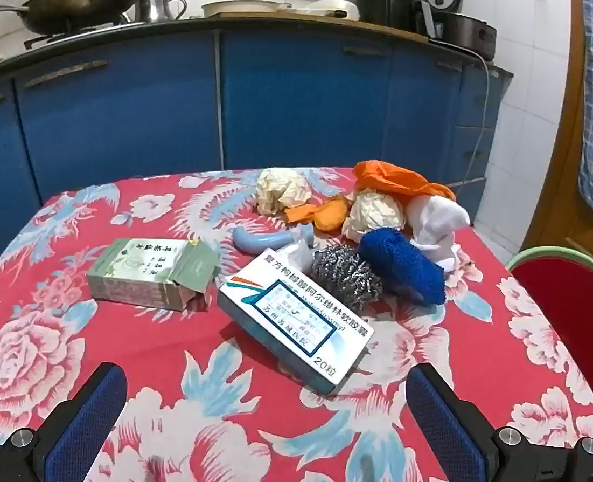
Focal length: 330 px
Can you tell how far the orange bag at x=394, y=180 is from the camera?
278 millimetres
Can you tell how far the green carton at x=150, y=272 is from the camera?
234 millimetres
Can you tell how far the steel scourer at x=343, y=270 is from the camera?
227 millimetres
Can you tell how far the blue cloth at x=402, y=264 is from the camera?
207 millimetres
